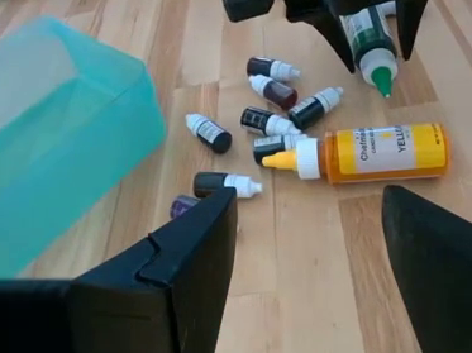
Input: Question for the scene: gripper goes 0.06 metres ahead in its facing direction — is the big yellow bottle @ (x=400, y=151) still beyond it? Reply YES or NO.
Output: YES
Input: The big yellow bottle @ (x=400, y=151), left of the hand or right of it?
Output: right
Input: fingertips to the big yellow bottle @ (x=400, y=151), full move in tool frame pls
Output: right 0.067 metres / down 0.040 metres / forward 0.138 metres
